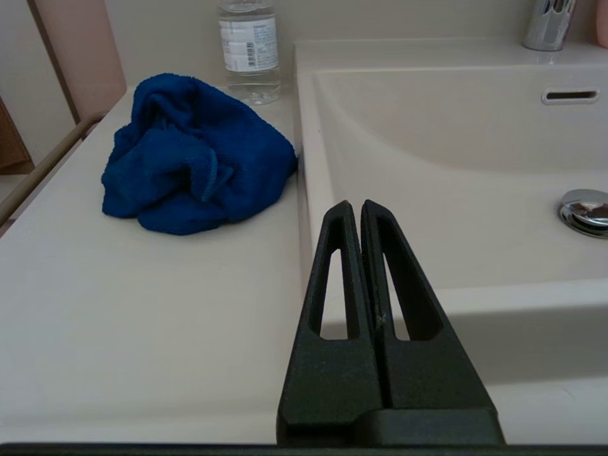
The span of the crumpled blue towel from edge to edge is 13.9 centimetres.
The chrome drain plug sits 42.2 centimetres from the camera.
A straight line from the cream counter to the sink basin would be 41.6 centimetres long.
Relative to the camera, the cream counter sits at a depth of 25.5 centimetres.
